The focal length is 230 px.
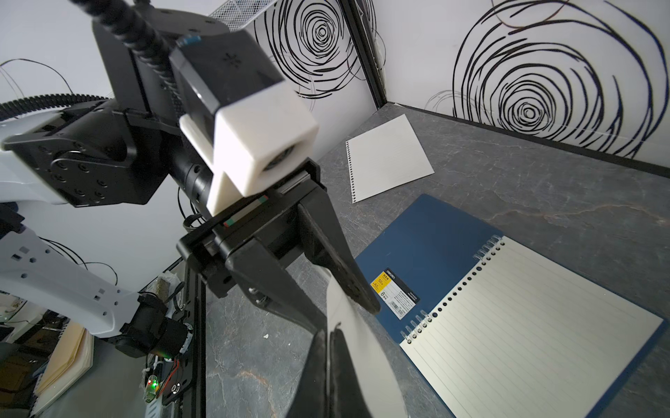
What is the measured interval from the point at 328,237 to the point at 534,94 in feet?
1.587

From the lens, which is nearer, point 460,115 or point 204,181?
point 204,181

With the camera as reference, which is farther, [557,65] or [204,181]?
[557,65]

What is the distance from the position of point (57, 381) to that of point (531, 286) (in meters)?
1.058

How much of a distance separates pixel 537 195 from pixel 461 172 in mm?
118

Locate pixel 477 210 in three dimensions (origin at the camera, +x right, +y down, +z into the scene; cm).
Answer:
(24.2, 0.3, 37.7)

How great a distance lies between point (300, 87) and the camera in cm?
67.6

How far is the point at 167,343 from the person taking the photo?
45.8cm

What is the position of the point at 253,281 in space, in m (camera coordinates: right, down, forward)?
(-0.039, 0.036, 0.122)

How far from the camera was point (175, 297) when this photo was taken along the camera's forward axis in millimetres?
607

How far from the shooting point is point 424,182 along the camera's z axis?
465 mm

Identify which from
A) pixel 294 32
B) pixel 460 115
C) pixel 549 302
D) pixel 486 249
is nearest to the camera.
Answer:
pixel 549 302

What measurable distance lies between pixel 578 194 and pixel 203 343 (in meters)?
0.687

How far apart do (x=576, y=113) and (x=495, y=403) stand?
411 mm

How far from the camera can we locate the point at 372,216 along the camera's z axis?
47.4 centimetres

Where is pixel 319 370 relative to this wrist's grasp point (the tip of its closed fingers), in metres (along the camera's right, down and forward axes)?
(-0.003, -0.005, -0.024)

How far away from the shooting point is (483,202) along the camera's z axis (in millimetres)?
381

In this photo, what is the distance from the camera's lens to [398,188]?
48.6 cm

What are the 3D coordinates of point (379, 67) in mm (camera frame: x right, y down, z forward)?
(160, -407, 726)

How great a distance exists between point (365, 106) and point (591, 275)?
0.666 metres

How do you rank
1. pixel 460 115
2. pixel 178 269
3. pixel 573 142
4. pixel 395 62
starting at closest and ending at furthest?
pixel 573 142 < pixel 460 115 < pixel 395 62 < pixel 178 269

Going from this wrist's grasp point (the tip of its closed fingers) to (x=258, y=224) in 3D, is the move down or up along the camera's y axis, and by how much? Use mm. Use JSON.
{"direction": "up", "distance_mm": 42}

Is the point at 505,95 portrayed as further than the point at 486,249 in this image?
Yes

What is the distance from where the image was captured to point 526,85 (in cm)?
40.6

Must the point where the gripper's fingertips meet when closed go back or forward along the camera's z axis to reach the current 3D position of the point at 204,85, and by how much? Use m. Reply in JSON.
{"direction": "back", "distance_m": 0.024}

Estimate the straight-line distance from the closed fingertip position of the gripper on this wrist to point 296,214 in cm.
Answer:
7.9

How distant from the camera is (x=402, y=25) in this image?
1.846 feet
